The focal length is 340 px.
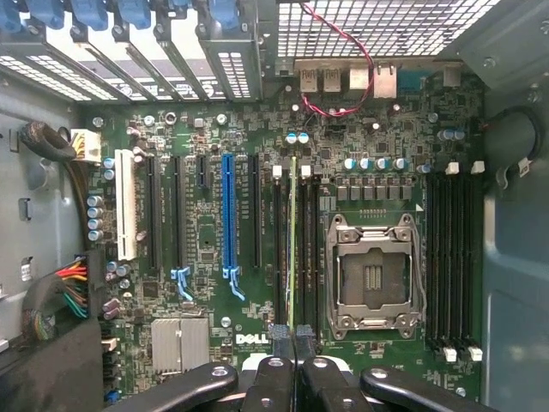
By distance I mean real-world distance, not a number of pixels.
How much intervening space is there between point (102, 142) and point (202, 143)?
8.1cm

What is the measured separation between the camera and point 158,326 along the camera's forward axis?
268 millimetres

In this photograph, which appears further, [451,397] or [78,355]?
[78,355]

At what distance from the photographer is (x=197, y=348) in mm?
272

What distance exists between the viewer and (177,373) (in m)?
0.273

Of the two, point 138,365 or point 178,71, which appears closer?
point 178,71

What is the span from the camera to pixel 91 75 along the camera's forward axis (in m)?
0.208

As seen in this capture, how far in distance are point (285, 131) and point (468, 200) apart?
158 millimetres

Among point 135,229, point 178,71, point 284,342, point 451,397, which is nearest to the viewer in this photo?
point 451,397

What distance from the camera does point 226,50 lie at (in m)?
0.172

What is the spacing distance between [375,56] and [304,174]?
96 mm

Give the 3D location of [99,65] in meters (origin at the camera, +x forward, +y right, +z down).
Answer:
(0.195, -0.101, -0.084)

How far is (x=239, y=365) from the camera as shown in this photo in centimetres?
27.8

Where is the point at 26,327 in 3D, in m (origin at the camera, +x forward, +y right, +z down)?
(0.206, -0.153, 0.072)

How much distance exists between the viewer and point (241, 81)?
0.222 metres

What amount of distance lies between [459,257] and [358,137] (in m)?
0.127

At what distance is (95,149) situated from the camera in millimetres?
263

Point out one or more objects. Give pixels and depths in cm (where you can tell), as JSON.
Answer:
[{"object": "ram", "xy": [292, 239]}, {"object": "motherboard", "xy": [207, 249], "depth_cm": 27.5}]
